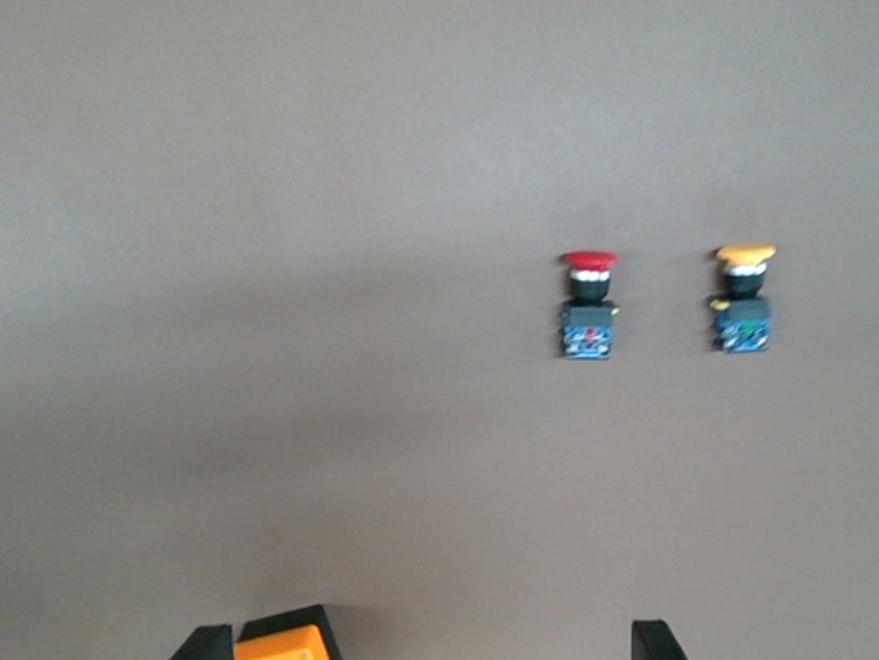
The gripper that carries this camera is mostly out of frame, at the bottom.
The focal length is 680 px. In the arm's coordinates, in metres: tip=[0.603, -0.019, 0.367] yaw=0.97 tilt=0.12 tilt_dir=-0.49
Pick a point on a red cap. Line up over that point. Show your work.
Red cap: pixel (583, 260)
Where the gripper would land: (451, 354)
Gap right in the image ≈ 0.097 m
Gap up in the image ≈ 0.073 m
Image right, in the arm's axes = (cos(yaw), sin(yaw)) = (cos(0.97), sin(0.97)) = (0.565, 0.825)
Image up, in the arm's axes = (-sin(yaw), cos(yaw)) = (-0.825, 0.565)
Move = gap right · image right + gap up · image up = 0.097 · (0.565, 0.825) + 0.073 · (-0.825, 0.565) = (-0.005, 0.121) m
Target = tip + move = (0.603, -0.019) + (-0.005, 0.121) = (0.598, 0.102) m
Length of the move = √((-0.005)² + 0.121²) = 0.121 m
Lined up before the move (within 0.02 m)? 0.121 ≥ 0.02, so no
